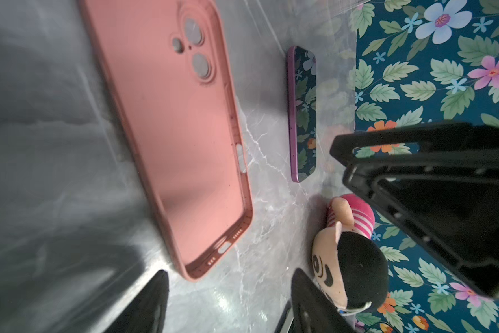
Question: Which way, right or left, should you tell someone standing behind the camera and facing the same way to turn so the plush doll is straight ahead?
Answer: Right

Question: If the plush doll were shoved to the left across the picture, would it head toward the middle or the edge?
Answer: The middle

